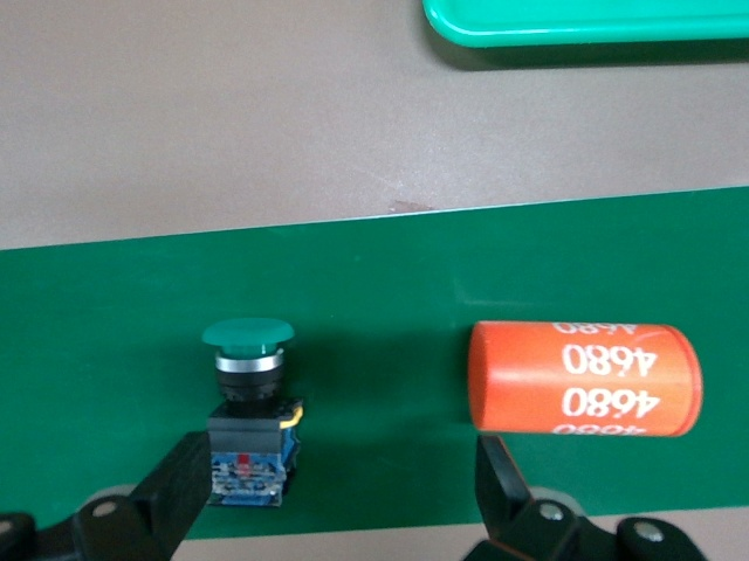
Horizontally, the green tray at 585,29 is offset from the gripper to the right.
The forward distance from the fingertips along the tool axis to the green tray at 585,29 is 10 cm.
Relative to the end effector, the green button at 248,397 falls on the left.
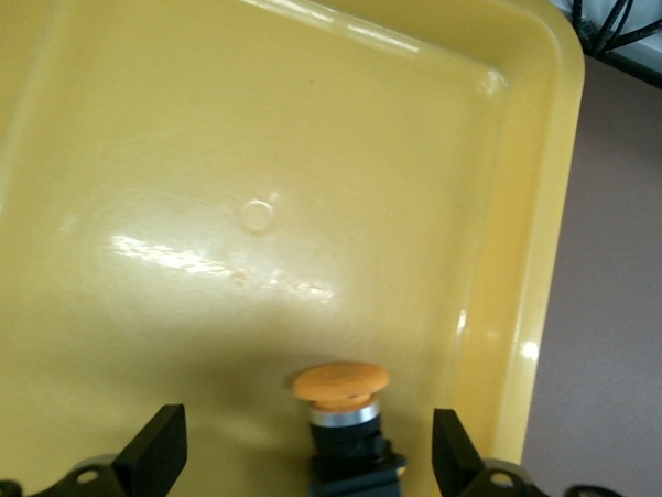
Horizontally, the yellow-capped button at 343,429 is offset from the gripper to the right.
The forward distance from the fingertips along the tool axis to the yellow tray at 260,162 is 5 cm.
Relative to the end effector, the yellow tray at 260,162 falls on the left.
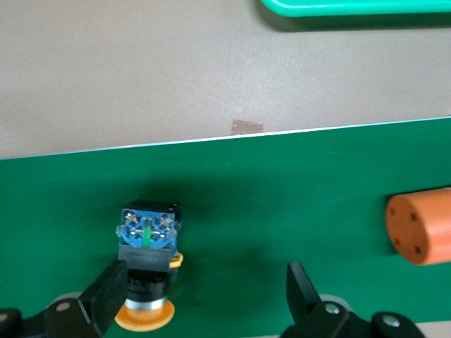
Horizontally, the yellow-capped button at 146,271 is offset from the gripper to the left.
